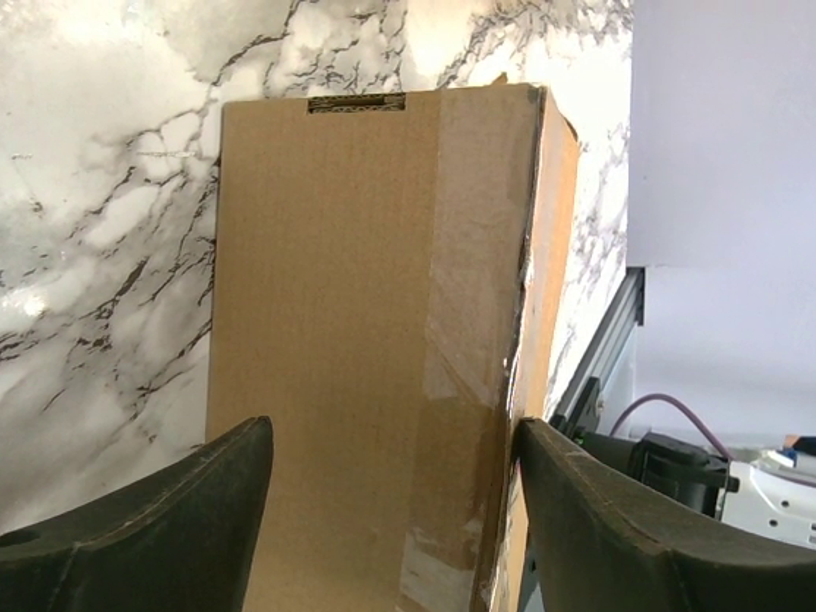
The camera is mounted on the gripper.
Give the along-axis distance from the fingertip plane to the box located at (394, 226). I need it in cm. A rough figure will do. about 3 cm
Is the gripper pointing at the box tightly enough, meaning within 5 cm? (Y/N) Y
